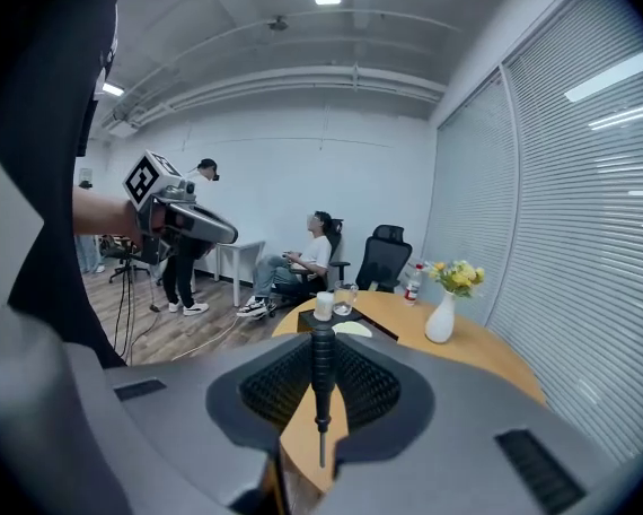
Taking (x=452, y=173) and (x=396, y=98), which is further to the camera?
(x=396, y=98)

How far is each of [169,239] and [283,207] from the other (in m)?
1.998

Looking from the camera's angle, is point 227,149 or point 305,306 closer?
point 305,306

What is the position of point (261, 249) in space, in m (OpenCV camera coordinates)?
(-0.826, -0.113, 2.255)

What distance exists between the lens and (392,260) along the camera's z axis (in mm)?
1595

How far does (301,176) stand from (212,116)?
2.050 metres

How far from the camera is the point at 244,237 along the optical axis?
218.7cm

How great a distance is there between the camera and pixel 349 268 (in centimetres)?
210.1

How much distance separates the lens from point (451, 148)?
1.200m

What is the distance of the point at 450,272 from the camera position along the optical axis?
1.773 ft

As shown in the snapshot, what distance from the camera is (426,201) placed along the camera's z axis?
5.791 ft

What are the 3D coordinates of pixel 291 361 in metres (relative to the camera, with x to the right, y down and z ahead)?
(-0.016, 0.054, 0.081)

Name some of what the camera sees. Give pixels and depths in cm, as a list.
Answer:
- screwdriver (322, 375): 10.5 cm

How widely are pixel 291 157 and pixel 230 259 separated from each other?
5.612ft

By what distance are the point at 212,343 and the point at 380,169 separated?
2.530 metres

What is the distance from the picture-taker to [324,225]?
1689mm

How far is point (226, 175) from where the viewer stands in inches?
85.07

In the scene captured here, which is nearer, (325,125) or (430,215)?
(430,215)
